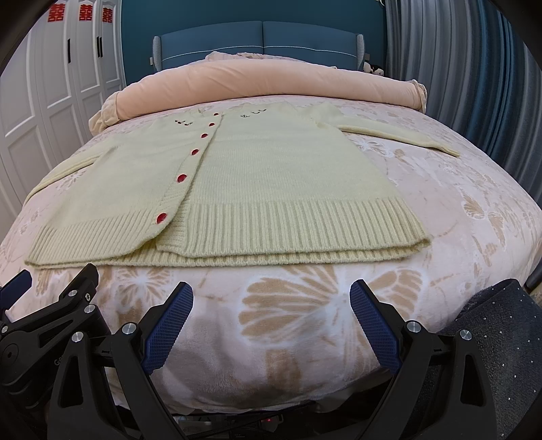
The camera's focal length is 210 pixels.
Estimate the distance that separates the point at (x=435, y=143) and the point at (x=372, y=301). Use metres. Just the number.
0.546
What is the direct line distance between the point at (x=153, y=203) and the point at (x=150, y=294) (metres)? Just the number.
0.101
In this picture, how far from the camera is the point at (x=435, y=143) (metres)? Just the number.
0.390
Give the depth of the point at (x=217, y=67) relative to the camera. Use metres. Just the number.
0.637
